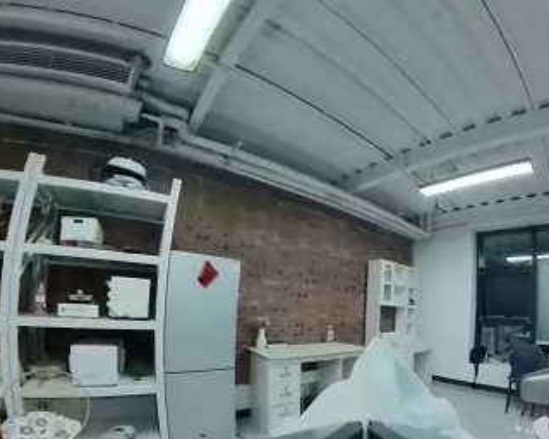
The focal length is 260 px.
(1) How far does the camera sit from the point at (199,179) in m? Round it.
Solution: approximately 2.8 meters
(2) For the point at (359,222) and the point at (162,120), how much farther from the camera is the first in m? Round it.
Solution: approximately 1.5 meters
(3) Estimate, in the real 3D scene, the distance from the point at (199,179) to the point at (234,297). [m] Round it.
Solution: approximately 1.3 meters
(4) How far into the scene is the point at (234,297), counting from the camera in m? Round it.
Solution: approximately 2.0 meters
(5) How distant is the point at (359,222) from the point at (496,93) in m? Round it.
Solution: approximately 2.5 meters
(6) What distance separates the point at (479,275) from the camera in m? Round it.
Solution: approximately 3.2 meters
